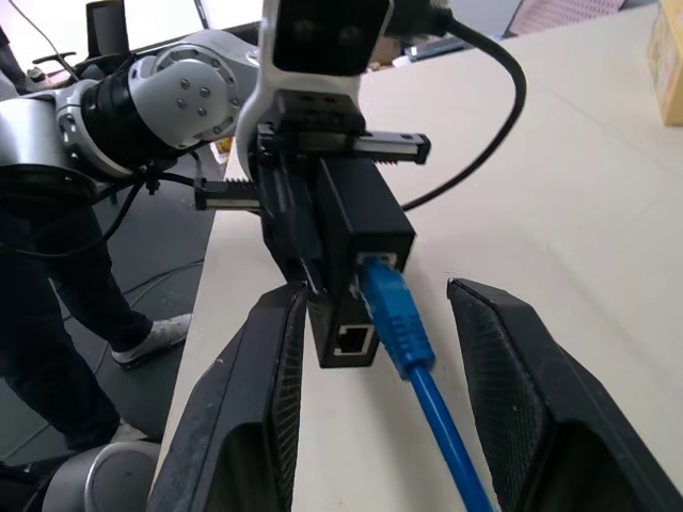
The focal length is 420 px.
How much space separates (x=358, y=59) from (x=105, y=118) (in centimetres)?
17.1

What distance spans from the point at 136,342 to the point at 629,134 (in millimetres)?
1218

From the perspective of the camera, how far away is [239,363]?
0.225ft

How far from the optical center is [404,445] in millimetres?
218

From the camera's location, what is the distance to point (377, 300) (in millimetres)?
116

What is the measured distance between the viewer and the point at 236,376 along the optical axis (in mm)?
66

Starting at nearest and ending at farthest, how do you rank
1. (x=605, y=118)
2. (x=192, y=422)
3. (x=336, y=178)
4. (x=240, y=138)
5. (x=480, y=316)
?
(x=192, y=422) → (x=480, y=316) → (x=336, y=178) → (x=240, y=138) → (x=605, y=118)

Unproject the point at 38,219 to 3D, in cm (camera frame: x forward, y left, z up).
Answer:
(29.6, 21.1, 2.5)

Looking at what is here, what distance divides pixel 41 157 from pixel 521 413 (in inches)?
11.90

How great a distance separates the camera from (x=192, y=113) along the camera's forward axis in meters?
0.25

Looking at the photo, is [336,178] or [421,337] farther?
[336,178]

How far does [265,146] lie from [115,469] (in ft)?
1.10

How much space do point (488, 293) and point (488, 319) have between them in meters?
0.01

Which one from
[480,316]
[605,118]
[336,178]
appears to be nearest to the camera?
[480,316]

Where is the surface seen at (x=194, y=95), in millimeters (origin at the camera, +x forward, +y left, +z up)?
(239, 80, 91)

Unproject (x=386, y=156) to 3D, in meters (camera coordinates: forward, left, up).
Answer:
(0.184, -0.022, 0.043)

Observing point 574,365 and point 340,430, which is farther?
point 340,430

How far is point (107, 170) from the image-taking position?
0.895 ft

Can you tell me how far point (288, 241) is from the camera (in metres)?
0.14

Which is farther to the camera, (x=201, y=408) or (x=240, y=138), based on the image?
(x=240, y=138)

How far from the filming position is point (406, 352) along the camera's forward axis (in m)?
0.10

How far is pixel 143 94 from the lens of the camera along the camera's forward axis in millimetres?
242

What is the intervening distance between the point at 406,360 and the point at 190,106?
211 mm
